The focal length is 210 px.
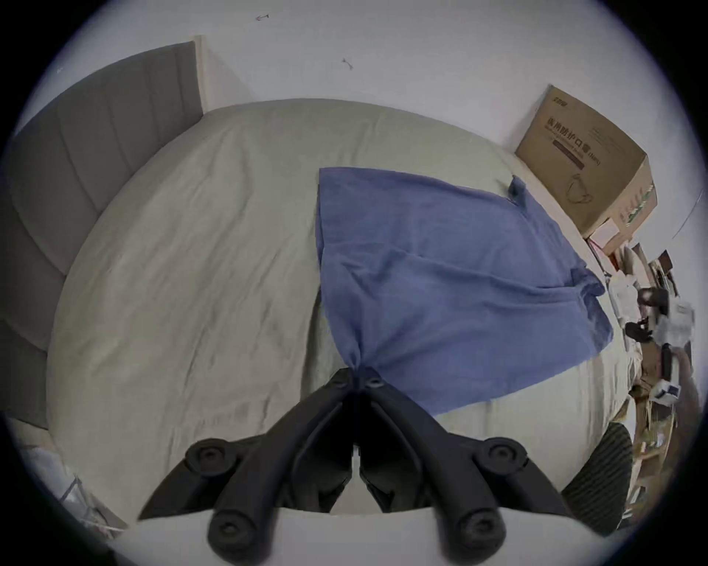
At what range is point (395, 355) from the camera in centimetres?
17.8

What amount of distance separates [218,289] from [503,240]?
0.407 metres

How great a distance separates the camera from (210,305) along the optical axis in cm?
17.5

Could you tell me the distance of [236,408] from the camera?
13.5cm

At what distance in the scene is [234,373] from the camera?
15.0cm

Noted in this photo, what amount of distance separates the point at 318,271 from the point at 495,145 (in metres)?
1.101

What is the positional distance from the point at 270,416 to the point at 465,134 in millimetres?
1025

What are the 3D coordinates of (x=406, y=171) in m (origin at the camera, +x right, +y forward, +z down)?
(0.097, 0.343, -0.207)

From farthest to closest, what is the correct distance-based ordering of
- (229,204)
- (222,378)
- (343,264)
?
(229,204) → (343,264) → (222,378)

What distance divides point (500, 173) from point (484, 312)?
21.33 inches

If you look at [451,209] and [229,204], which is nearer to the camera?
[229,204]

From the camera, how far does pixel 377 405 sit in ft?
0.239

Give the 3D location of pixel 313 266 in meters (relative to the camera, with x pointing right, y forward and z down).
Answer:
(-0.042, 0.213, -0.017)

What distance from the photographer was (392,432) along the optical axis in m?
0.060

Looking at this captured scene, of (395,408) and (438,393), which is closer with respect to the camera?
(395,408)

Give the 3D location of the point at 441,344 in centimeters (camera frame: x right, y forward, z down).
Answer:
(8.4, 18.7, 5.9)

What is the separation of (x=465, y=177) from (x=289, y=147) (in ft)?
1.225

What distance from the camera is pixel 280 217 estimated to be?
241 mm

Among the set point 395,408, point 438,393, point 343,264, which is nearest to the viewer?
point 395,408

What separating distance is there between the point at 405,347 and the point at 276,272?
145mm

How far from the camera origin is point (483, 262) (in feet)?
0.823

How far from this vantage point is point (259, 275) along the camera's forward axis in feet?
0.651

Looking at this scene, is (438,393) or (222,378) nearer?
(222,378)
